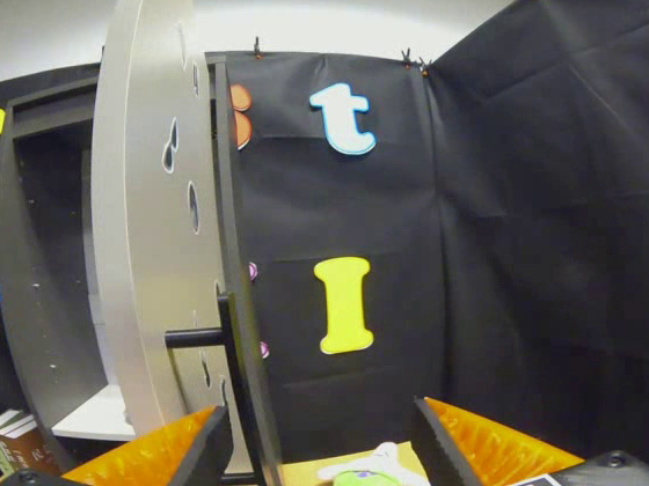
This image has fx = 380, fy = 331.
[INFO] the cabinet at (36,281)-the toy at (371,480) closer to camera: The cabinet.
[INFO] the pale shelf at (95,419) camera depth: 501 millimeters.
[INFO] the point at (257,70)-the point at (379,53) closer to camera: The point at (257,70).
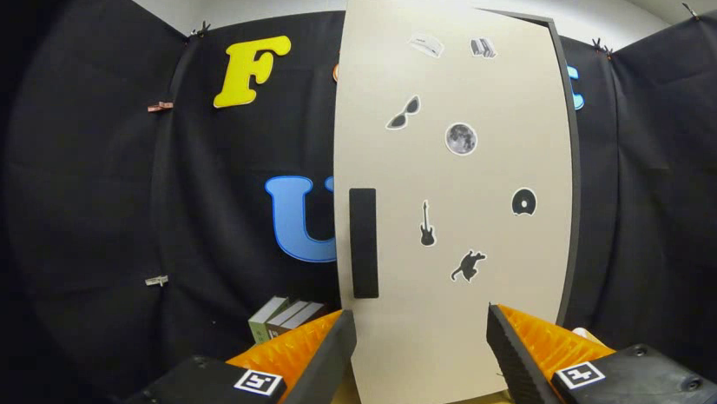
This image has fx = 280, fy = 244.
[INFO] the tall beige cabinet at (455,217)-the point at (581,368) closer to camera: The point at (581,368).
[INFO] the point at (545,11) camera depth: 834 millimeters.
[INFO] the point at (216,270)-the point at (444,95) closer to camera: The point at (444,95).
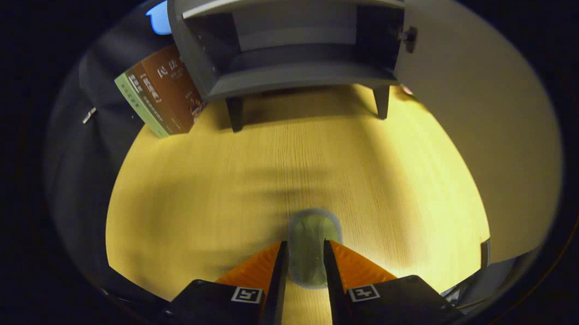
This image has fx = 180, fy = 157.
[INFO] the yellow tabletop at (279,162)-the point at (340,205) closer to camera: The point at (340,205).
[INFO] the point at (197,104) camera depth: 441 millimeters.
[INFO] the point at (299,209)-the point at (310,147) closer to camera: The point at (299,209).
